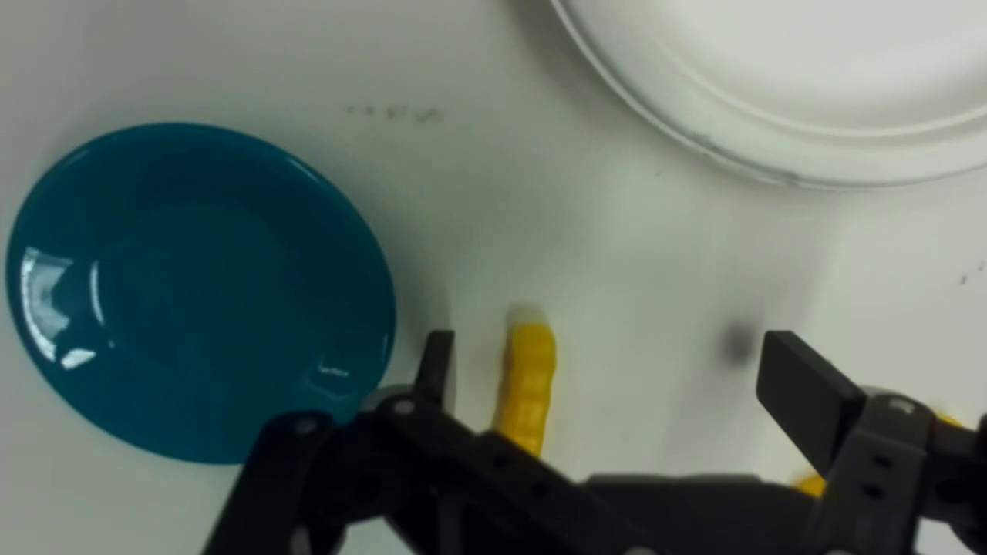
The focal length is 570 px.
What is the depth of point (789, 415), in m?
0.144
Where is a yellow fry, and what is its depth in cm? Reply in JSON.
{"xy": [530, 371], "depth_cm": 16.1}
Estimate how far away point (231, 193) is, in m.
0.145
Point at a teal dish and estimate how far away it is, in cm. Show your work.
Pixel: (200, 293)
Edges: (32, 359), (361, 216)
Size in pixels = √((361 - 32)² + (359 - 216)²) = 359 px
Real size ≈ 9.7 cm
Distance = focal length × real size / size in pixels = 570 × 9.7 / 359 = 15.4 cm
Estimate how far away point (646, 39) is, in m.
0.128
